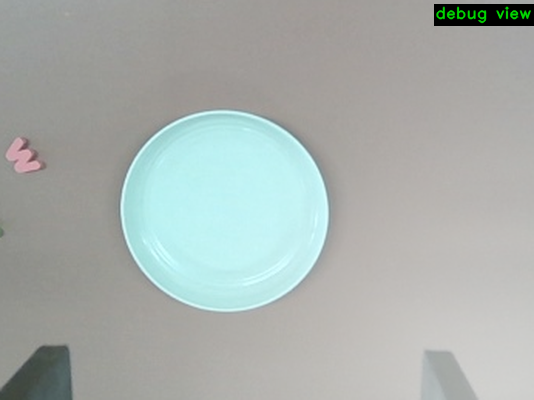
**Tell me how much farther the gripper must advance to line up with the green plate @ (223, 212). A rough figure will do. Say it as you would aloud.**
forty-two centimetres

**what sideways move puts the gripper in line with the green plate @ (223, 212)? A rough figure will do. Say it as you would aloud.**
left five centimetres

